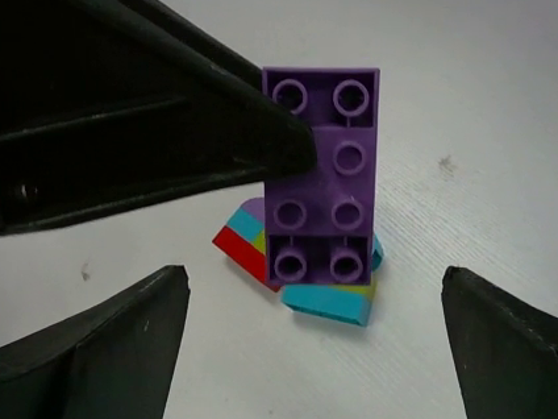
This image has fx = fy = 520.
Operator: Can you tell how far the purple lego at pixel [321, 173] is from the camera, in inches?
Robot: 5.4 in
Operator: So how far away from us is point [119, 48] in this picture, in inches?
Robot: 4.7 in
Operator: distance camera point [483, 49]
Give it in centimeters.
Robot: 45.8 cm
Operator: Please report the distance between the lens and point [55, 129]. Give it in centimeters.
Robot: 12.4 cm
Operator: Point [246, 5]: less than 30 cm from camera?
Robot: No
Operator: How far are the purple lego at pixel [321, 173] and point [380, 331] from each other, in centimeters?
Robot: 28.6 cm
